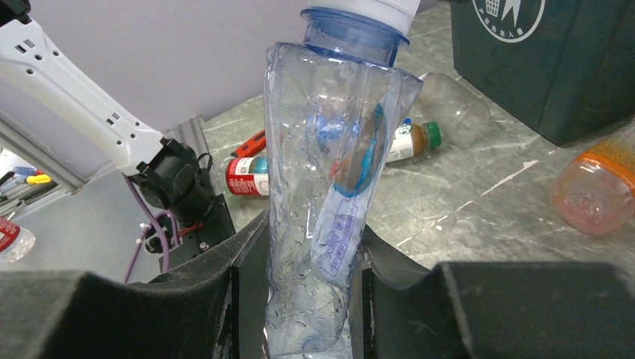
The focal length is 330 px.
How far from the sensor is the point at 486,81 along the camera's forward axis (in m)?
0.54

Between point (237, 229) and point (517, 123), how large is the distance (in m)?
0.47

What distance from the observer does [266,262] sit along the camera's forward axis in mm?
123

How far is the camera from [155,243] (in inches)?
20.85

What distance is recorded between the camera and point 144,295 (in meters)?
0.04

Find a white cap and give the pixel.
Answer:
(374, 10)

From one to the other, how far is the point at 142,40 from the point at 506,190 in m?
0.67

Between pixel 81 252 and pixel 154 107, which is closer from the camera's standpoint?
pixel 81 252

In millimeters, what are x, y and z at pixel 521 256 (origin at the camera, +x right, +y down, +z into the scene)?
(233, 92, 379)

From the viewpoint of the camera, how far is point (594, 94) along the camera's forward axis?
38.6cm

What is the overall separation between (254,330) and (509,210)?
410mm

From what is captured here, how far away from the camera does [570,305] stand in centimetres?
3.1

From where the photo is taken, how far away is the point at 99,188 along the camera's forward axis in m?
0.69

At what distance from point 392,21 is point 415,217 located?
39.1 centimetres

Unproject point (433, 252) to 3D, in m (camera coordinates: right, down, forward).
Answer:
(0.139, 0.094, 0.410)

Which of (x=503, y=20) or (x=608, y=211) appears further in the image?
(x=503, y=20)

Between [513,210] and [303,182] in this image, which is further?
[513,210]

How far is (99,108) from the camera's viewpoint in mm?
392
